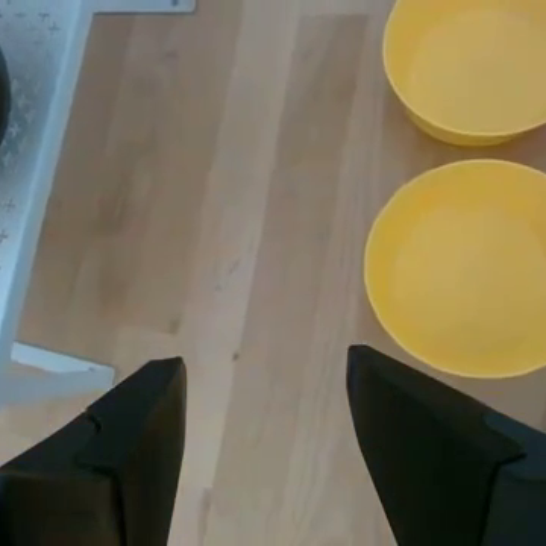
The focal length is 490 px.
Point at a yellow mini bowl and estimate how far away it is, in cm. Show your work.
Pixel: (487, 263)
Opposite edges: (487, 160), (487, 376)
Size in the image = 376 − 160 = 216 px
Real size ≈ 12.3 cm
Distance = focal length × real size / size in the image = 490 × 12.3 / 216 = 27.9 cm
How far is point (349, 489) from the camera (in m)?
0.32
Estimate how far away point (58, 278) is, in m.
0.41
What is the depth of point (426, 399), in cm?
7.7
